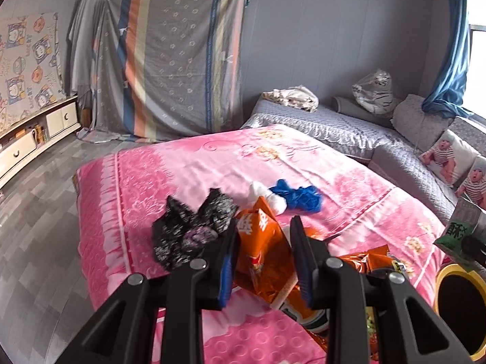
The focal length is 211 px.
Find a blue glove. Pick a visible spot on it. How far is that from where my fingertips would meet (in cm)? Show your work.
Where the fingertips would meet: at (264, 227), depth ≈ 13.1 cm
Blue glove: at (299, 196), depth ≈ 40.3 cm
Forward = object depth − fingertip depth = 40.3 − 13.1 = 27.2 cm
Right of the fingertips ≈ 6.7 cm
Down from the fingertips ≈ 1.2 cm
Straight-line distance = √(forward² + right² + down²) = √(27.2² + 6.7² + 1.2²) = 28.0 cm
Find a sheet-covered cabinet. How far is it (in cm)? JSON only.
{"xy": [172, 60], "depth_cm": 154.8}
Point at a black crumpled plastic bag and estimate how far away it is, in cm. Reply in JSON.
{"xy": [189, 230], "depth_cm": 25.7}
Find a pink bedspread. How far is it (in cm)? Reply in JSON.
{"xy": [349, 186], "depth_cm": 50.8}
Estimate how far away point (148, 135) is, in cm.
187.0
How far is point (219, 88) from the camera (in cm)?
169.0
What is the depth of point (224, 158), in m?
0.540
